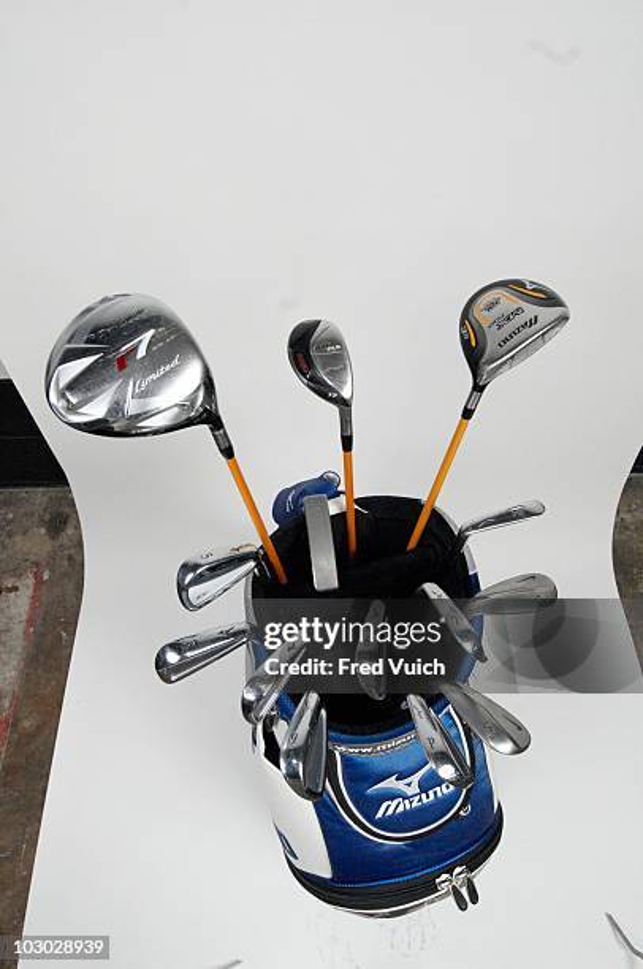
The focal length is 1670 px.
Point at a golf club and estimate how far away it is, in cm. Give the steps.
Location: (141, 382)
Edge pixels: (75, 319), (284, 572)
Size in pixels = √((284 - 75)² + (572 - 319)²) = 328 px
True size ≈ 27.7 cm
Depth = focal length × true size / size in pixels = 1670 × 27.7 / 328 = 141.0 cm
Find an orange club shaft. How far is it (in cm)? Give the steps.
Location: (437, 483)
Edge pixels: (409, 550), (466, 418)
Size in pixels = √((466 - 409)² + (550 - 418)²) = 144 px
True size ≈ 13.0 cm
Depth = focal length × true size / size in pixels = 1670 × 13.0 / 144 = 150.8 cm
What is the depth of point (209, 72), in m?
1.938
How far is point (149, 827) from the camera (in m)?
1.744
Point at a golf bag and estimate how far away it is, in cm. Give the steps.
Location: (379, 744)
Edge pixels: (360, 501), (391, 915)
Size in pixels = √((391 - 360)² + (915 - 501)²) = 415 px
True size ≈ 37.9 cm
Depth = focal length × true size / size in pixels = 1670 × 37.9 / 415 = 152.5 cm
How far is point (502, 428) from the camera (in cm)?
199.9
